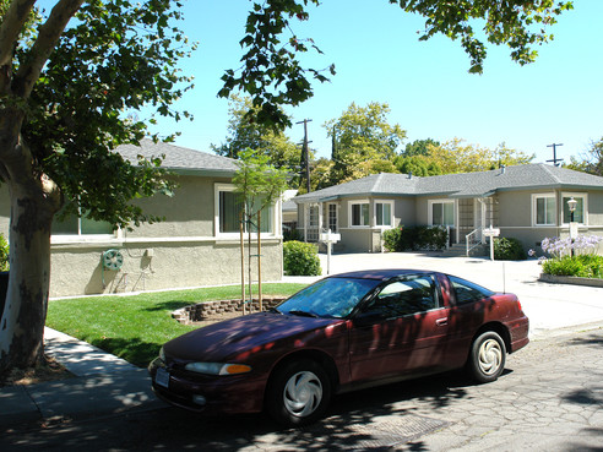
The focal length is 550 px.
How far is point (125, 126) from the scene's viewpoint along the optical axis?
8.25 meters

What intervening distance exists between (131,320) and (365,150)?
47340 mm

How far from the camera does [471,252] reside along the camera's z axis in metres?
26.7

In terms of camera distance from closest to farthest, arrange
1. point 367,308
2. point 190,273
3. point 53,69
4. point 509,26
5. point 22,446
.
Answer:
point 22,446, point 367,308, point 53,69, point 509,26, point 190,273

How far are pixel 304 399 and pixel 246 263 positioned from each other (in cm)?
1085

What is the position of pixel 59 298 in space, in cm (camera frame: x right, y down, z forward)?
(-578, 173, 1321)

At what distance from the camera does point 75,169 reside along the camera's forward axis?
7.62 m

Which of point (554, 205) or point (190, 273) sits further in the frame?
point (554, 205)

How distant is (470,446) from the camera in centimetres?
457

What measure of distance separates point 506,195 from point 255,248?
16.1 metres

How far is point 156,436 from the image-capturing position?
203 inches

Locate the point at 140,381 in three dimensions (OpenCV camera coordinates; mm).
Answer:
(-1972, 1905, 6756)

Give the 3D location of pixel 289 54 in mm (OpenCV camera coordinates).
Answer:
(-144, -2130, 6827)

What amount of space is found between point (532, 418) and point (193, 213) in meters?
11.3

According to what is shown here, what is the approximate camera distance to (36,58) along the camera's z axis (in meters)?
6.69

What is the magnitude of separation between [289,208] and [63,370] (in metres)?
36.3

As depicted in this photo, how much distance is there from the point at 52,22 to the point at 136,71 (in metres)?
1.26

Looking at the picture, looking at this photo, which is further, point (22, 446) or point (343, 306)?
point (343, 306)

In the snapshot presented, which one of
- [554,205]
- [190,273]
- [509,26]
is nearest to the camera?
[509,26]

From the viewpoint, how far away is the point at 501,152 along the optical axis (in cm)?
5673

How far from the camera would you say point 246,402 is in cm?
494

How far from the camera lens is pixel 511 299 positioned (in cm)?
709

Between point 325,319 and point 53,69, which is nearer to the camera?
point 325,319
